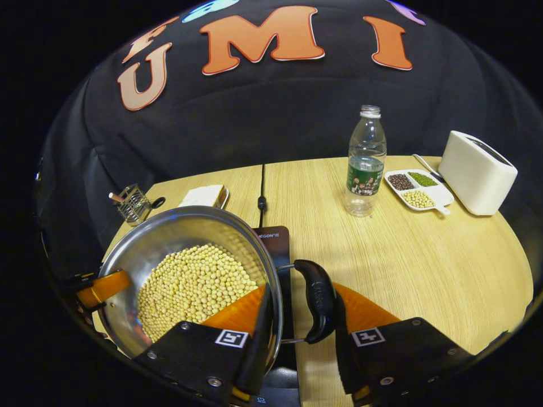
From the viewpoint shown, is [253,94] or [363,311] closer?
[363,311]

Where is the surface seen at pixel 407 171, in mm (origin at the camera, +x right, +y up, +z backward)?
(358, 102, -376)

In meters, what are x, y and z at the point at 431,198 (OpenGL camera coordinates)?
(0.349, 0.017, -0.282)

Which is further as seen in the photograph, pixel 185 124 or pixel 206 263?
pixel 185 124

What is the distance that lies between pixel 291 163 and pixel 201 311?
478 millimetres

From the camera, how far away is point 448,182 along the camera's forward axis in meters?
0.298

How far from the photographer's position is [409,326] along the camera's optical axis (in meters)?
0.047

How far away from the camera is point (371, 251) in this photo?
9.79 inches

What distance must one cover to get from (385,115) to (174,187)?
748 mm

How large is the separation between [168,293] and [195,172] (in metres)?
0.528

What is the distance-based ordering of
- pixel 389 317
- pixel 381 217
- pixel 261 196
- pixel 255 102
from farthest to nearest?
pixel 255 102 → pixel 261 196 → pixel 381 217 → pixel 389 317

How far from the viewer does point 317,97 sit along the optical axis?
0.444 metres

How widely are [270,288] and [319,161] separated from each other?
1.526 ft

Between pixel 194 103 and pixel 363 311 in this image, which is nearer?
pixel 363 311

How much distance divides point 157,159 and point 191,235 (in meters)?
0.520

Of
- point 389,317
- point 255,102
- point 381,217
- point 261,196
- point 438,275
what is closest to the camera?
point 389,317

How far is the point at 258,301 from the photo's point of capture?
107 millimetres

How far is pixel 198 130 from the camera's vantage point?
1.675ft

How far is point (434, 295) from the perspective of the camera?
0.487 ft

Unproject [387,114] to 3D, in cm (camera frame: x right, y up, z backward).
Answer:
(37.5, 34.9, -44.6)

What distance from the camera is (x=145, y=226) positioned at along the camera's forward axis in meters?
0.221

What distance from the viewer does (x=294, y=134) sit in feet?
1.742

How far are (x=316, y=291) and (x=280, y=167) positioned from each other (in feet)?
1.443
